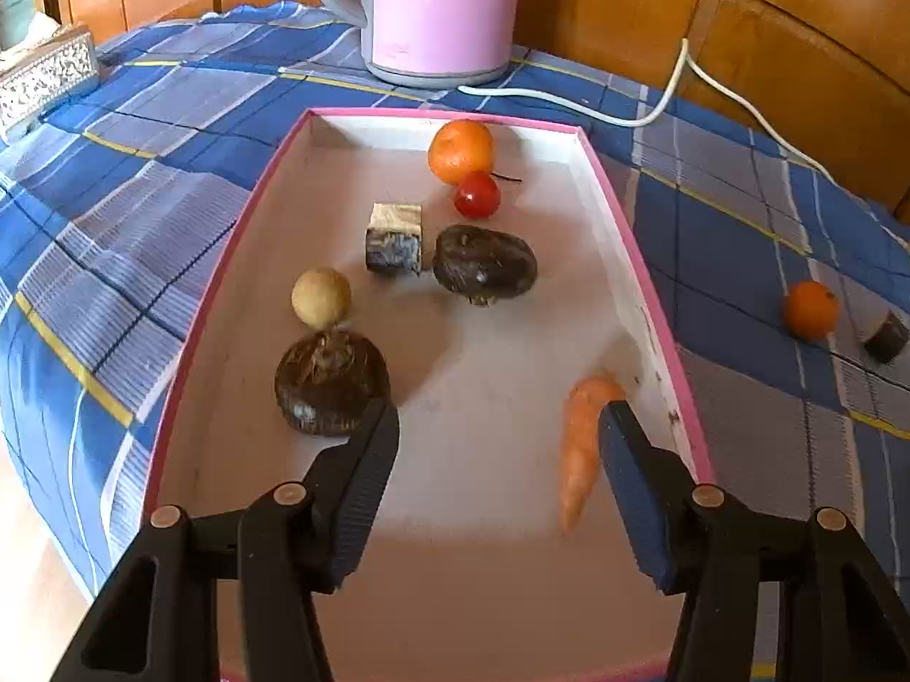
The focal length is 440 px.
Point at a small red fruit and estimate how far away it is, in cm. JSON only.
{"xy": [478, 193], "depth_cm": 22.9}
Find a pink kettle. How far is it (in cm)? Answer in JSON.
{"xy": [434, 14], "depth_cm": 30.5}
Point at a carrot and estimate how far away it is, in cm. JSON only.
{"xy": [594, 392], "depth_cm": 15.7}
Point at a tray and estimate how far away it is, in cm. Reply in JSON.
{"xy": [470, 603], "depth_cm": 11.7}
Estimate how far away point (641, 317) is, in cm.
18.7
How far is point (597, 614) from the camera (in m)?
0.118
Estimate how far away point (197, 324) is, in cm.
13.8
